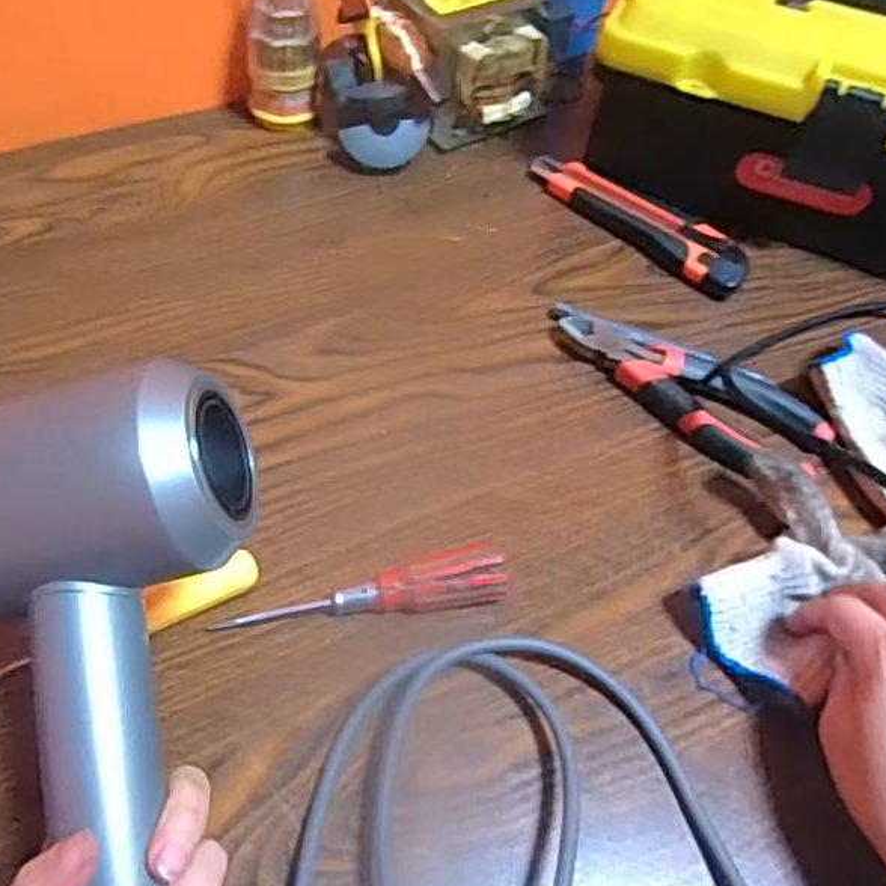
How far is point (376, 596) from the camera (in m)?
0.393
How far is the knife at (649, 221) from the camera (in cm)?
55.5
